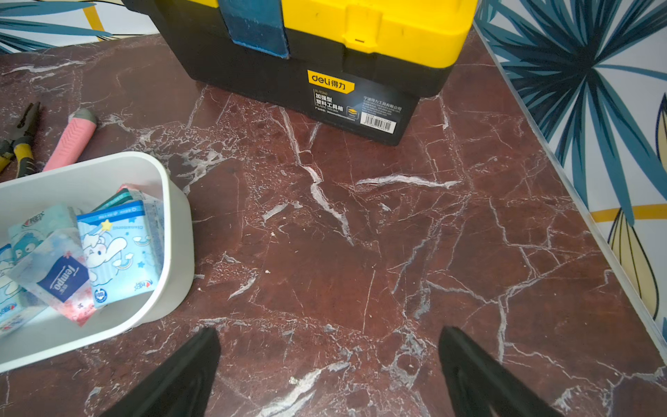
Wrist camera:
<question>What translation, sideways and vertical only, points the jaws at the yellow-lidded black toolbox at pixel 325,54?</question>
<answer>0.4 centimeters to the left; 10.7 centimeters up</answer>
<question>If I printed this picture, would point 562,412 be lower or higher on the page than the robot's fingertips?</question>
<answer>lower</answer>
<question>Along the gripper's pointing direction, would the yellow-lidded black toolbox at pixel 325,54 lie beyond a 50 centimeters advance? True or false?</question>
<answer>false</answer>
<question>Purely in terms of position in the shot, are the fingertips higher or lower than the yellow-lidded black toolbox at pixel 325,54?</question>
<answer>lower</answer>
